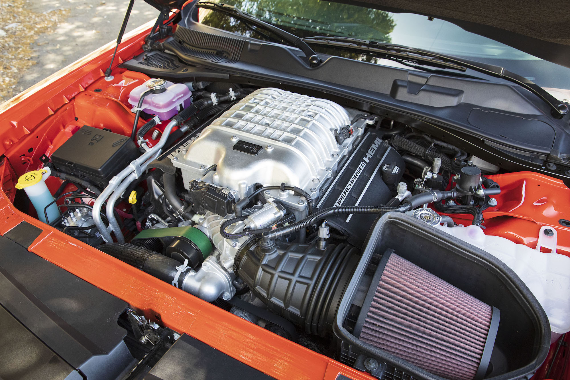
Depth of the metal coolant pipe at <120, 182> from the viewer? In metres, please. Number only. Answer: 1.218
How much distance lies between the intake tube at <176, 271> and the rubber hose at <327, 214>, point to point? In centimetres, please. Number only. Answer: 34.6
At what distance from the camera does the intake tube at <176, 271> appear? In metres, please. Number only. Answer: 0.996
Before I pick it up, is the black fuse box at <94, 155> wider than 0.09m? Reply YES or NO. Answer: YES
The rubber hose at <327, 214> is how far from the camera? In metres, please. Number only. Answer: 0.980
